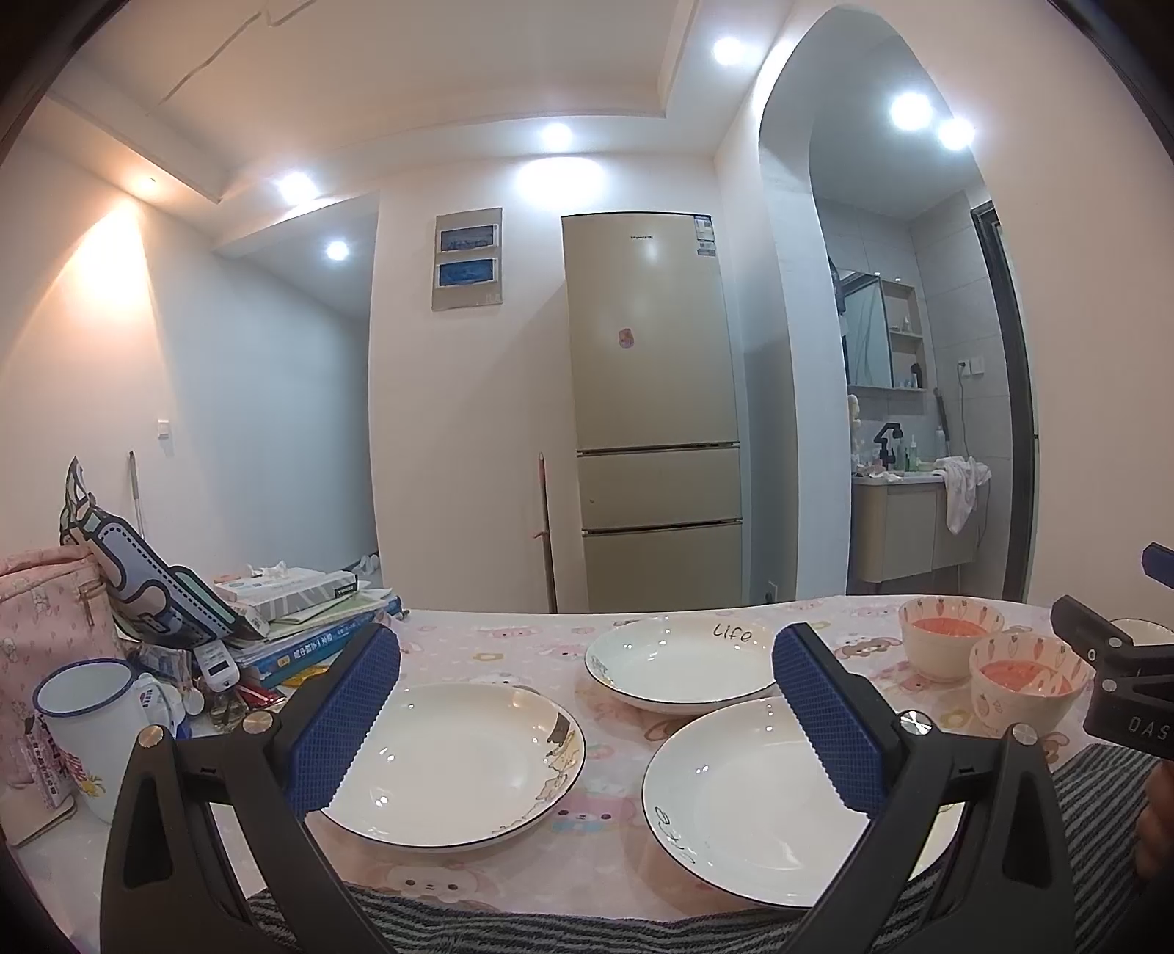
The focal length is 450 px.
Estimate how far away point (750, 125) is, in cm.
128.7
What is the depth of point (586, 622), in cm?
60.2
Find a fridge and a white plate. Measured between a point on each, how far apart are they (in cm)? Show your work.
Fridge: pixel (650, 332), depth ≈ 134.7 cm
White plate: pixel (458, 766), depth ≈ 28.5 cm
Offset in the image plane ≈ 77.5 cm
Depth offset = 134.7 − 28.5 = 106.2 cm
Total distance = √(offset in the image plane² + depth offset²) = √(77.5² + 106.2²) = 131.5 cm
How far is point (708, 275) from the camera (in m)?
1.334
